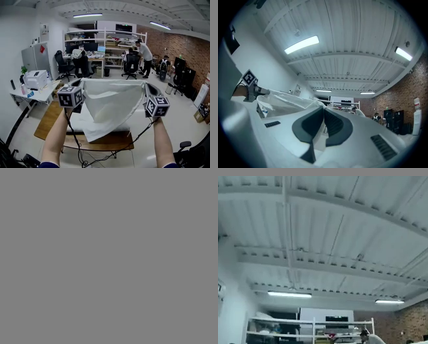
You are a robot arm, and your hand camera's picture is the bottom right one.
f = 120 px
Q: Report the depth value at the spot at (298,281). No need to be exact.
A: 3.6 m
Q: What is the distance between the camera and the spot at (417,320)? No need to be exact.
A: 3.1 m
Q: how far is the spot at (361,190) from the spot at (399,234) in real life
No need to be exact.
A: 1.0 m
